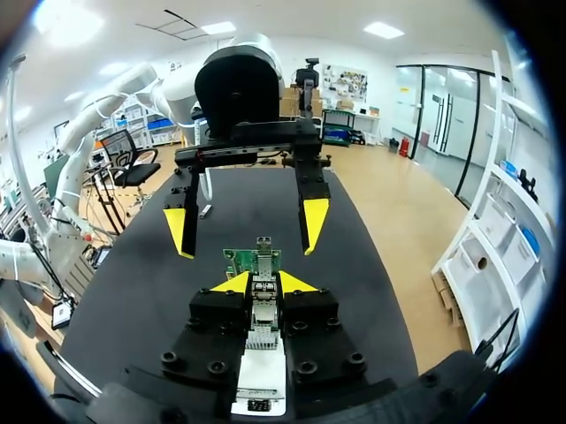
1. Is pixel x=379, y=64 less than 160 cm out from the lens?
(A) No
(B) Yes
(A)
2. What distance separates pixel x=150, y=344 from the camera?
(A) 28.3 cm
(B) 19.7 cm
(B)
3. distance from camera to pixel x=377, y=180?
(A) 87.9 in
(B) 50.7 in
(A)
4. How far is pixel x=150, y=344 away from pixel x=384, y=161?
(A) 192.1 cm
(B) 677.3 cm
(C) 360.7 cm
(C)
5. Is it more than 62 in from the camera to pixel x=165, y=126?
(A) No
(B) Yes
(B)
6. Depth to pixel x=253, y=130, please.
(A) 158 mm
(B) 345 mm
(A)
